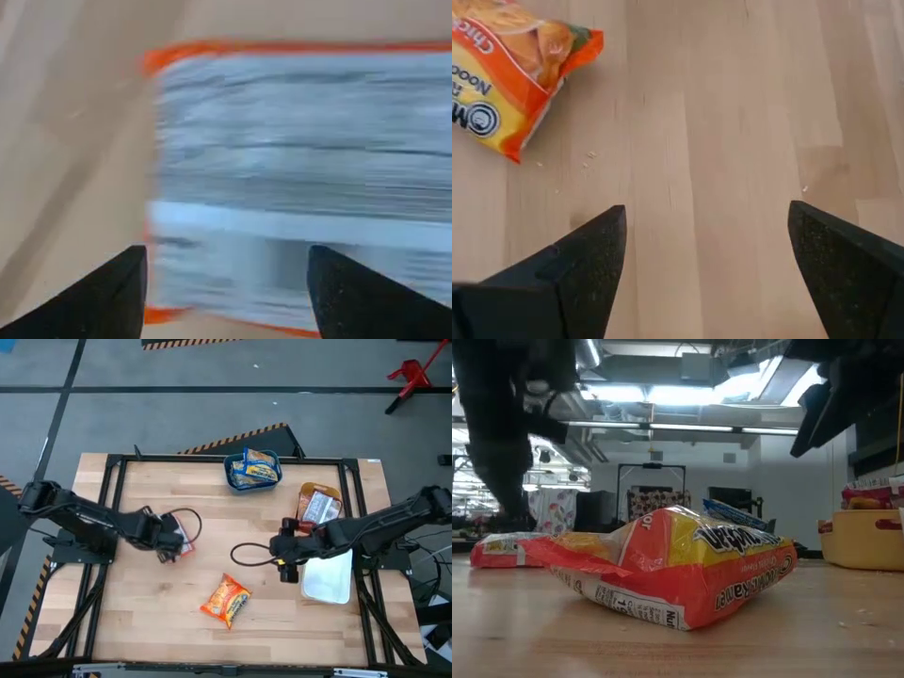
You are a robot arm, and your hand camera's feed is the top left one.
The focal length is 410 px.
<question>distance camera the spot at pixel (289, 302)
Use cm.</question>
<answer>18.3 centimetres</answer>
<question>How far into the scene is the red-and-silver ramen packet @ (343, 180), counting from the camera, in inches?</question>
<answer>7.0 inches</answer>
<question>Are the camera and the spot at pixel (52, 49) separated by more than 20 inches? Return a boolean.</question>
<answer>false</answer>
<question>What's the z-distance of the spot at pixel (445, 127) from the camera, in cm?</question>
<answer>16.9 centimetres</answer>
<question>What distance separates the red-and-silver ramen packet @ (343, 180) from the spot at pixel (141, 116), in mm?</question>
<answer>102 millimetres</answer>
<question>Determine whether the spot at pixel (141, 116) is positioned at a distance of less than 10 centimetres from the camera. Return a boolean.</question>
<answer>false</answer>
